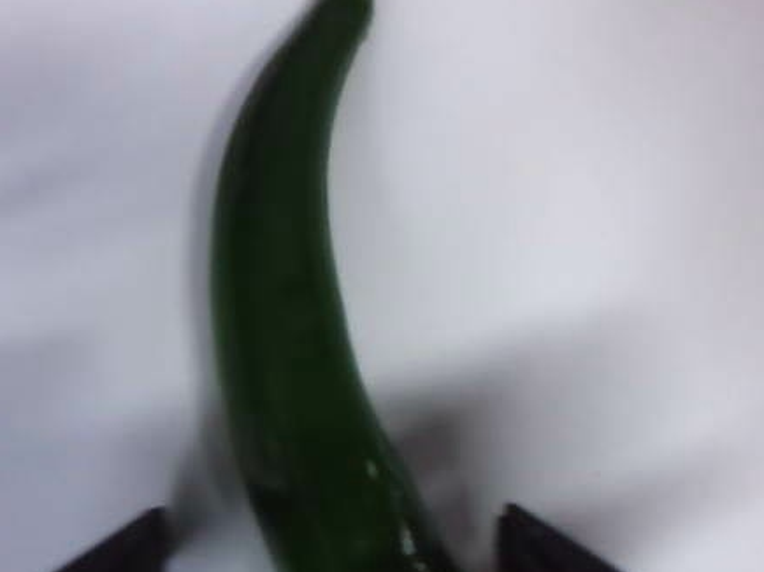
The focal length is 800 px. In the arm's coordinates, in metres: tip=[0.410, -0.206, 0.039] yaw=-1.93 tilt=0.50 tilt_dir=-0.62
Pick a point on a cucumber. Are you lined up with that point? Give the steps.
Cucumber: pixel (329, 479)
Where the gripper would land: (332, 534)
Offset right in the picture: about -0.003 m
Offset up in the picture: about 0.010 m
Picture right, in the arm's axes = (cos(yaw), sin(yaw)) = (cos(-1.93), sin(-1.93)) = (-0.352, -0.936)
Picture up, in the arm's axes = (-sin(yaw), cos(yaw)) = (0.936, -0.352)
Move = offset right * picture right + offset up * picture up = -0.003 * (-0.352, -0.936) + 0.010 * (0.936, -0.352) = (0.010, -0.001) m
New position = tip + move = (0.410, -0.206) + (0.010, -0.001) = (0.420, -0.207) m
Distance to move = sqrt(0.010^2 + (-0.001)^2) = 0.010 m
Lined up (within 0.02 m)? 0.010 < 0.02, so yes
